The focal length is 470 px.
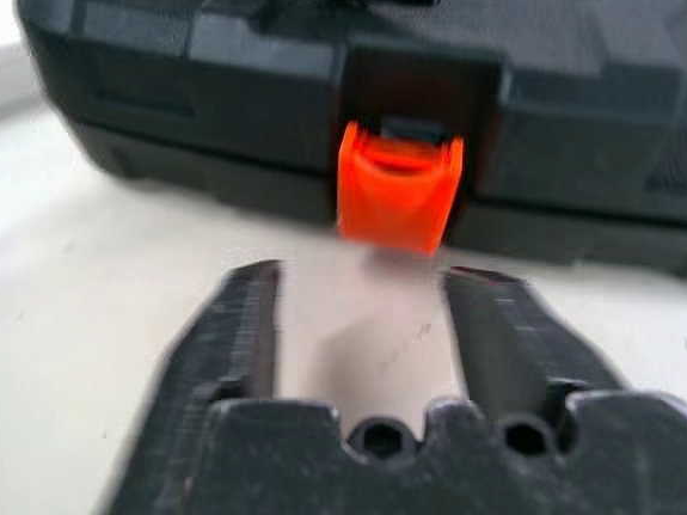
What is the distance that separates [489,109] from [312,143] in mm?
43

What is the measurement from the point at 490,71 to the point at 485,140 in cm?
1.5

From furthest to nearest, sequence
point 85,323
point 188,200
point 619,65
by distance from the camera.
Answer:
point 188,200
point 85,323
point 619,65

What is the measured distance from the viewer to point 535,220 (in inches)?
4.90

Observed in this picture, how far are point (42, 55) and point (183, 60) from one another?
46 millimetres

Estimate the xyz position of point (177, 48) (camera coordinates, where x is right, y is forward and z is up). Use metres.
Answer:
(-0.041, 0.115, 0.051)

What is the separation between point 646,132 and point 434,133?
0.148ft

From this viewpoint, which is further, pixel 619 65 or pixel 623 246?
pixel 623 246

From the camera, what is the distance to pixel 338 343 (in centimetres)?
12.2

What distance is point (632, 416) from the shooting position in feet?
0.192

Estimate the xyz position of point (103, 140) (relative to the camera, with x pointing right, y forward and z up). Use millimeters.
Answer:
(-74, 144, 36)

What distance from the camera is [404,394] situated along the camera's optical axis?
0.376 ft

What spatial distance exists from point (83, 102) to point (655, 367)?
172mm

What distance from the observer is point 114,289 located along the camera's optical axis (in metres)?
0.135

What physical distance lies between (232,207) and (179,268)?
1.07 inches

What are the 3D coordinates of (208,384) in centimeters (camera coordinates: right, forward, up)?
(-1.8, 6.4, -1.7)

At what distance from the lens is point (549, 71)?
0.104m

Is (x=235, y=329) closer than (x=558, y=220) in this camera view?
Yes

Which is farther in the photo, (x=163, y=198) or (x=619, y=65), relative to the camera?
(x=163, y=198)

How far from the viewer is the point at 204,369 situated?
0.213 ft

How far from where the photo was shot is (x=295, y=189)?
0.135 metres

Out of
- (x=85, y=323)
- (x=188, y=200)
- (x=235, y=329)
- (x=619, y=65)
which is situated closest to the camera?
(x=235, y=329)

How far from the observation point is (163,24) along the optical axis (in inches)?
4.60
